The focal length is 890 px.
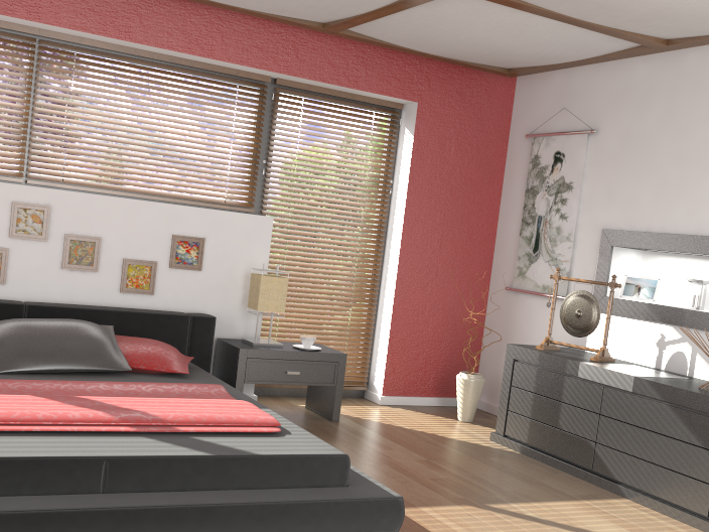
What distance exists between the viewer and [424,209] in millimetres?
6249

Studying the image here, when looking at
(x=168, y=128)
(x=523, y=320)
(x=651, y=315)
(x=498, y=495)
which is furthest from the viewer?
(x=523, y=320)

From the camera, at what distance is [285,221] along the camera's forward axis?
5.96 m

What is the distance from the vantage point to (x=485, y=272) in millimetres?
6534

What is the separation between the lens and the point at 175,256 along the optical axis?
5351 millimetres

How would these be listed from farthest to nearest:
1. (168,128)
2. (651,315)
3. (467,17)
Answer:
(168,128), (651,315), (467,17)

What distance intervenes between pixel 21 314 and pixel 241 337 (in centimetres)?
135

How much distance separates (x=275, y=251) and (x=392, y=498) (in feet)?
9.49

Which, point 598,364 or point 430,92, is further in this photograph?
point 430,92

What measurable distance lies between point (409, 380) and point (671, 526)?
2541 mm

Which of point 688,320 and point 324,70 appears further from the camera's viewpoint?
point 324,70

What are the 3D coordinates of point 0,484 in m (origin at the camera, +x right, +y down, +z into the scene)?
(-1.12, 0.69, 2.80)

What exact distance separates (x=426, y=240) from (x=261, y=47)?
5.69 ft

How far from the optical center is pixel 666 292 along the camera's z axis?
541 centimetres

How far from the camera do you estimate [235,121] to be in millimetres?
5736

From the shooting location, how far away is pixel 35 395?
139 inches

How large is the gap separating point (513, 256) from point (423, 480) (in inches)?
96.4

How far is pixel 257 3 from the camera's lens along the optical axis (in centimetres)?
494

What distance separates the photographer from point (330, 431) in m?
5.16

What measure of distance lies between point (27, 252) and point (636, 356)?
11.6ft

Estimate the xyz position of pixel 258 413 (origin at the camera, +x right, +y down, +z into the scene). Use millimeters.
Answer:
(-399, 613, 3690)

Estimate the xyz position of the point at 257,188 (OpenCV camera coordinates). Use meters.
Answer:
(-0.64, -0.50, 5.89)

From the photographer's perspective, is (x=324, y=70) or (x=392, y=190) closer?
(x=324, y=70)
